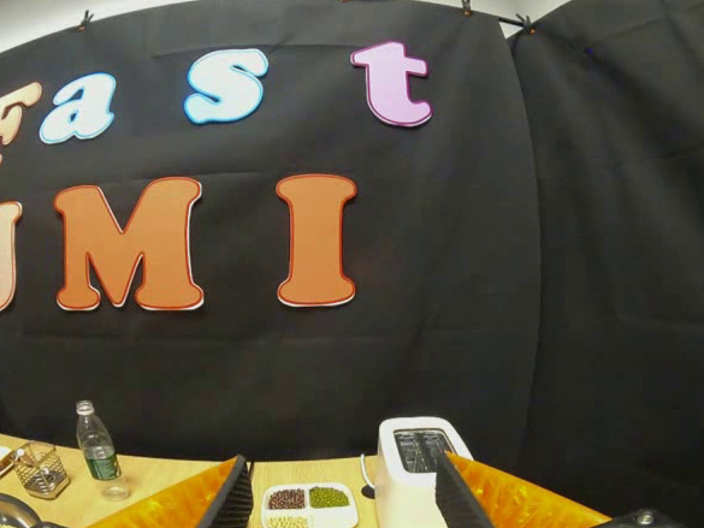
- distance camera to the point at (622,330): 64.1cm
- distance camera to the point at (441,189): 82.2cm
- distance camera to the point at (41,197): 65.8cm
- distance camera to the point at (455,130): 83.7cm
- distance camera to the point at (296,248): 76.3cm
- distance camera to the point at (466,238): 82.8cm
